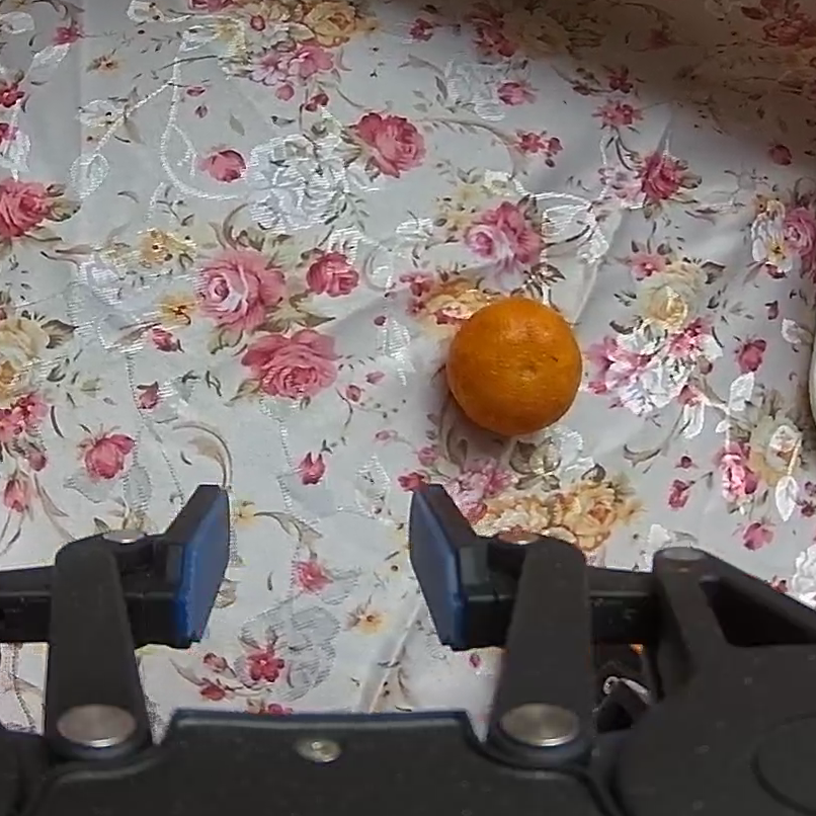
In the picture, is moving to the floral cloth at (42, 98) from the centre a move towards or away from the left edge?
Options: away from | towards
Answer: towards
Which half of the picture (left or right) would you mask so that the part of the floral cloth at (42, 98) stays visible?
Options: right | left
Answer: right
